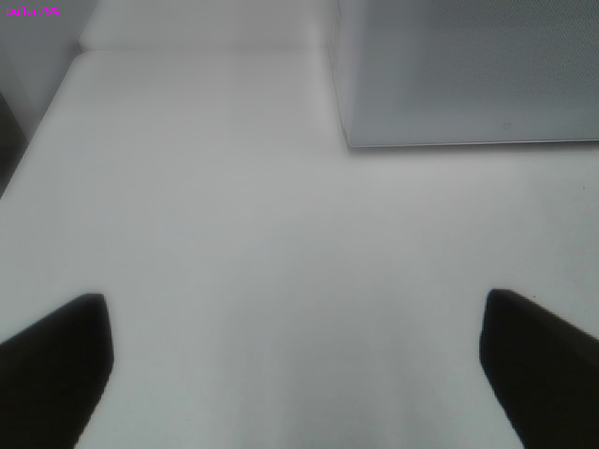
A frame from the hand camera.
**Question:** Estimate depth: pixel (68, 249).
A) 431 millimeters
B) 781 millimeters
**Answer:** A

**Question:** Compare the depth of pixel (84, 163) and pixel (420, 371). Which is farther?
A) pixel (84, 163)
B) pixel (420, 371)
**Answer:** A

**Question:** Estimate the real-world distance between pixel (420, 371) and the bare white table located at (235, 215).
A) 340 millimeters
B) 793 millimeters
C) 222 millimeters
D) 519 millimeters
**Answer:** C

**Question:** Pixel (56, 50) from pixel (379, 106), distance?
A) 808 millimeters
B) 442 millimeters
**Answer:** B

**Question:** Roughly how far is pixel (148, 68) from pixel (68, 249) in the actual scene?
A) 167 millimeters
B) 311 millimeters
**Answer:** B

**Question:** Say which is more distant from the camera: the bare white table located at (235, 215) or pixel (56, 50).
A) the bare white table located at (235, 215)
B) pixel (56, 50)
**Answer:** B

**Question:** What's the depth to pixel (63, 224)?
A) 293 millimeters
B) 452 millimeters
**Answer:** B

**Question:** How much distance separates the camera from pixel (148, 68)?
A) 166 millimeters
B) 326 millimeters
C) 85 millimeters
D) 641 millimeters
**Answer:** D

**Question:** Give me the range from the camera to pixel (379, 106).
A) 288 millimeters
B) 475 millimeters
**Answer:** B

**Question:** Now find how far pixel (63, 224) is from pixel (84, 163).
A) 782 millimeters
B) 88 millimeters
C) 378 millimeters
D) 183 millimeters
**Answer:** B

